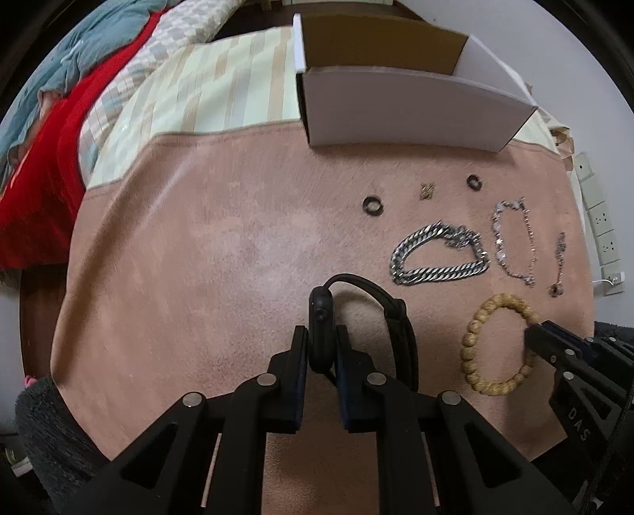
Given the spot at column 400, row 336 and the spot at column 197, row 277, return the one closer to the camera. -> spot at column 400, row 336
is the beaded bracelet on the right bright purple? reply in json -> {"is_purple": false, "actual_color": "beige"}
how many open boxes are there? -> there is one open box.
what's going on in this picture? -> a black gripper is held over a pinkish leathery surface with rings, chains, a beaded bracelet and an open box laid out on it, and some colourful fabric off to the left.
